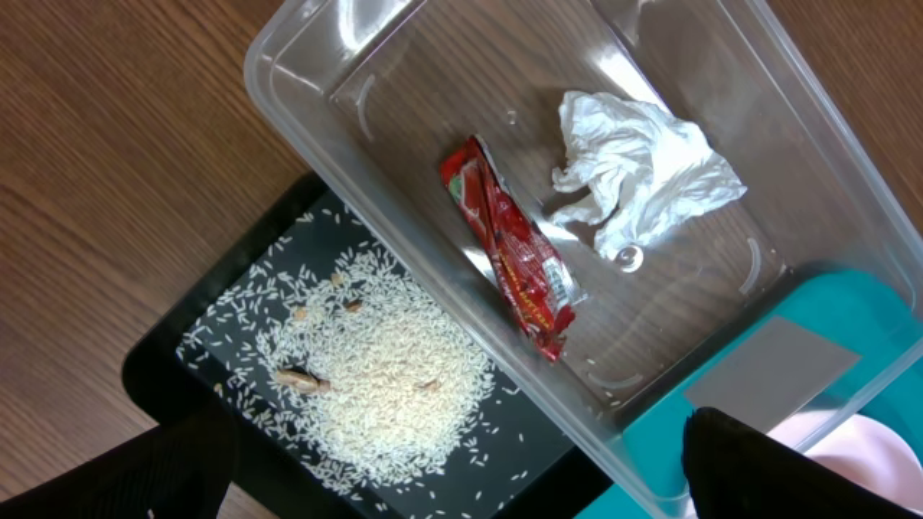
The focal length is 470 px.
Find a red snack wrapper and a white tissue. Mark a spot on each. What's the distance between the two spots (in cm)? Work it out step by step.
Red snack wrapper: pixel (540, 289), depth ≈ 28.7 cm
White tissue: pixel (649, 166), depth ≈ 24.4 cm
Gap in the image plane ≈ 8.4 cm
Depth gap = 28.7 − 24.4 = 4.3 cm
Total distance = √(gap in the image plane² + depth gap²) = √(8.4² + 4.3²) = 9.4 cm
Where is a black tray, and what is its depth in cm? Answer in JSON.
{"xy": [168, 387], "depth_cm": 29.6}
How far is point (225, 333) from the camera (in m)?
0.303
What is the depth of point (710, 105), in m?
0.283
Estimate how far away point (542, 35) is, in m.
0.281
